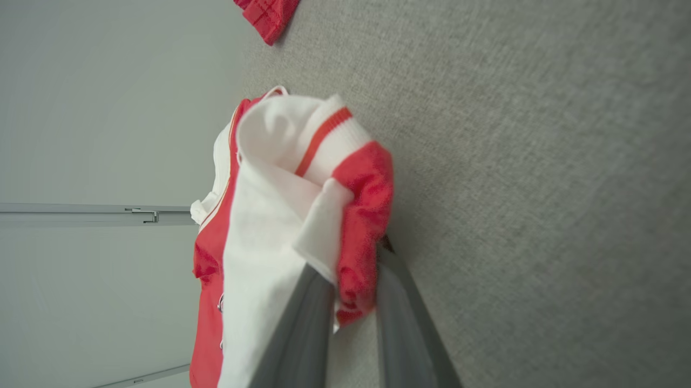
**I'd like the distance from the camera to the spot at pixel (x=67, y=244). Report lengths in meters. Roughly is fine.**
Measured from the camera, the spot at pixel (x=67, y=244) is 0.63 meters away.

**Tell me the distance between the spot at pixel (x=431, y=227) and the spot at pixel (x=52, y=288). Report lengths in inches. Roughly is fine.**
A straight line from the spot at pixel (x=431, y=227) to the spot at pixel (x=52, y=288) would be 40 inches long.

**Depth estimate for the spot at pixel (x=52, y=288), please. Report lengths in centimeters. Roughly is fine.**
The distance between the lens and the spot at pixel (x=52, y=288) is 67 centimeters.

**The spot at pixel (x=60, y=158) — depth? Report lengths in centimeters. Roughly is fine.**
In camera coordinates, the spot at pixel (x=60, y=158) has a depth of 53 centimeters.

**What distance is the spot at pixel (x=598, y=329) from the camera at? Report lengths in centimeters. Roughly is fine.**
The distance from the camera to the spot at pixel (x=598, y=329) is 7 centimeters.

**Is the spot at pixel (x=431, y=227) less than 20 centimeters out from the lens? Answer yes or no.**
yes

